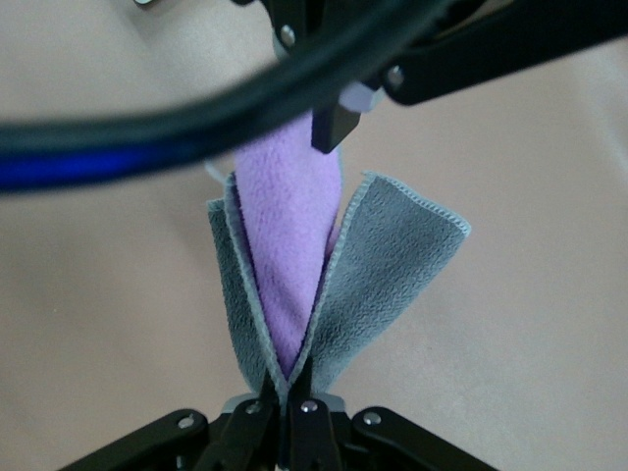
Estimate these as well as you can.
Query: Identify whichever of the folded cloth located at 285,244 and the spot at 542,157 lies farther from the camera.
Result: spot at 542,157
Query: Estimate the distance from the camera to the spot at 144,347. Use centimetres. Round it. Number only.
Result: 40
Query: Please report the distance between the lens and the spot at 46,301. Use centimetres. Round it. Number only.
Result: 39
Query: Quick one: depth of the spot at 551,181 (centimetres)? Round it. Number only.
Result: 44
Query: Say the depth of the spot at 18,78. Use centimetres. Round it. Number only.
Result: 40
